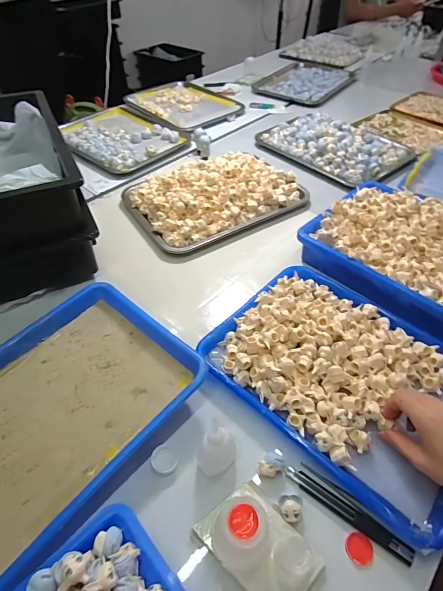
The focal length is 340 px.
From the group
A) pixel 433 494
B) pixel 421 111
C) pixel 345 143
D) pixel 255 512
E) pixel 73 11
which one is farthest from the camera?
pixel 73 11

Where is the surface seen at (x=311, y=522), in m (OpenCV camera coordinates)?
(0.092, 0.232, 0.351)

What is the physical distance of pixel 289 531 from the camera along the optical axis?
338 millimetres

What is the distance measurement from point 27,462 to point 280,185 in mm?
644

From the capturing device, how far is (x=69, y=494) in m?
0.358

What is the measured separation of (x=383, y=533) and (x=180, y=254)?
487 mm

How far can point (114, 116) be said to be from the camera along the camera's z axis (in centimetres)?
100.8

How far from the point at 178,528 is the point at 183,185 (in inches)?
22.46

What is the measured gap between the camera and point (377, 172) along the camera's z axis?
2.579ft

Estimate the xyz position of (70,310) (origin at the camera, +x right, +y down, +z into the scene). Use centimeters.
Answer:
(-22.5, 2.2, 51.2)

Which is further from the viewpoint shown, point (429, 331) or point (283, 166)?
point (283, 166)

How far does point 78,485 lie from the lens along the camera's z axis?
0.363 meters

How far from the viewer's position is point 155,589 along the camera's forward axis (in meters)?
0.298

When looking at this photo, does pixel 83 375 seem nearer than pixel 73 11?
Yes

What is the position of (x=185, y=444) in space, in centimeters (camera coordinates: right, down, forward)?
(-4.2, 17.1, 39.6)

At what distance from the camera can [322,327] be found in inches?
18.53

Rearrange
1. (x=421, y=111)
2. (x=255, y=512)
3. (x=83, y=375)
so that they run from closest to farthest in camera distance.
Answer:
(x=255, y=512) < (x=83, y=375) < (x=421, y=111)

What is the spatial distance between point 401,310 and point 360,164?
417 millimetres

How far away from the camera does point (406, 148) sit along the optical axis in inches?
34.19

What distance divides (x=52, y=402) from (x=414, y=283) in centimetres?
52.2

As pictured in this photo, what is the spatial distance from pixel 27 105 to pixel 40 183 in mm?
298

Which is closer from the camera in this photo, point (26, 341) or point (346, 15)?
point (26, 341)

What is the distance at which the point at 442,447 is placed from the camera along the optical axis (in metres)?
0.327
